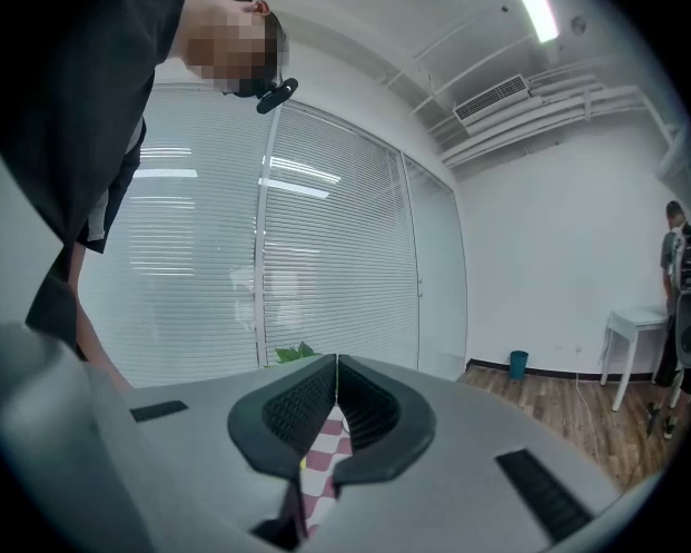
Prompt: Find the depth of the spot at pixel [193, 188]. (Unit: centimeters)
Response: 52.5cm.

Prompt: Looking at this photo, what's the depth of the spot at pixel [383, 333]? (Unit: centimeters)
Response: 102.4cm.

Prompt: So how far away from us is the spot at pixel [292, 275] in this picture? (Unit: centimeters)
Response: 75.4cm.

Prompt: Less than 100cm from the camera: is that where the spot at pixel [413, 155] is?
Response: No.

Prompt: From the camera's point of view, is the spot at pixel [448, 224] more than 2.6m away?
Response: No.

